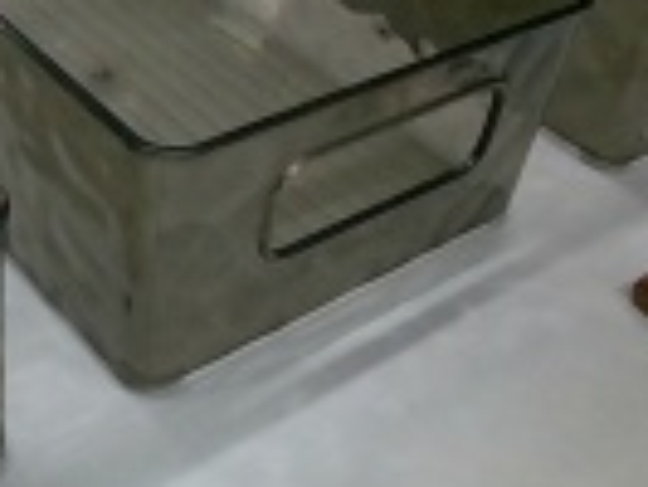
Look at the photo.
Q: How far off is pixel 543,75 from whoever took this picture? A rough figure will do.
A: Approximately 12 in.
Q: am i right that pixel 582,479 is further from camera than pixel 455,138
A: No.
Q: Compute the depth of pixel 528,430 in camera coordinates. A rough figure will do.
A: Approximately 11 in.
